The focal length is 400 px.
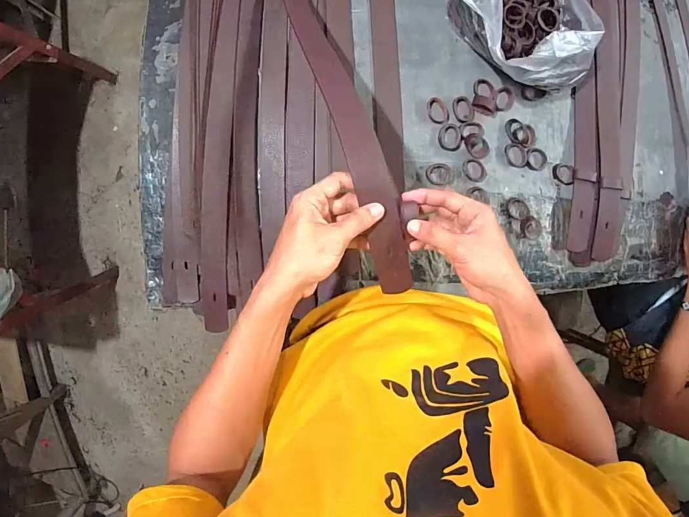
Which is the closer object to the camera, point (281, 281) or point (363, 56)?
point (281, 281)

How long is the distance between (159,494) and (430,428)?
0.720 ft

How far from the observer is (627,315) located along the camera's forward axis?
2.084ft

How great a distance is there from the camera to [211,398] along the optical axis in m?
0.329

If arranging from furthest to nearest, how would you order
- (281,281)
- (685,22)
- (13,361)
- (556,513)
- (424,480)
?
(13,361)
(685,22)
(281,281)
(424,480)
(556,513)

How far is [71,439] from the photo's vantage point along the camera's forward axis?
1340 mm

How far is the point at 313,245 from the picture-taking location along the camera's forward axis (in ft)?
1.087

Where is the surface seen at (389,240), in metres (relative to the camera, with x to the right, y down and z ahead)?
(0.042, -0.017, 0.378)

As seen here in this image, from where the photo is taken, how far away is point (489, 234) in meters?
0.339

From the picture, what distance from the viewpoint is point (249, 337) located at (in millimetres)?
329

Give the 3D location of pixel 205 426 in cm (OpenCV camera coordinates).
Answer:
(-12.5, 15.2, 32.4)

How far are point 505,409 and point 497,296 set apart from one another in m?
0.111

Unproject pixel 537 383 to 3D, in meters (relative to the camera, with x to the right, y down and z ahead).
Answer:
(0.178, 0.119, 0.331)

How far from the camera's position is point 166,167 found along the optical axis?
1.676ft

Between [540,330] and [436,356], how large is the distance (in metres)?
0.099

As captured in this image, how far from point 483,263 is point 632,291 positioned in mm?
528

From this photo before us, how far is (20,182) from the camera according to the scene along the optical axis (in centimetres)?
123.7

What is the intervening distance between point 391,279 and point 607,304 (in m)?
0.577

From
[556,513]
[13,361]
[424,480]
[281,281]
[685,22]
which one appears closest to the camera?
[556,513]

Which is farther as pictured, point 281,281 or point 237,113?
point 237,113

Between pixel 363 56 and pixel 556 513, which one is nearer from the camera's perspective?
pixel 556 513

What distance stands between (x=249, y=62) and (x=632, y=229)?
62.2cm

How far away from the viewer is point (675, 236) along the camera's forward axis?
50.9 centimetres
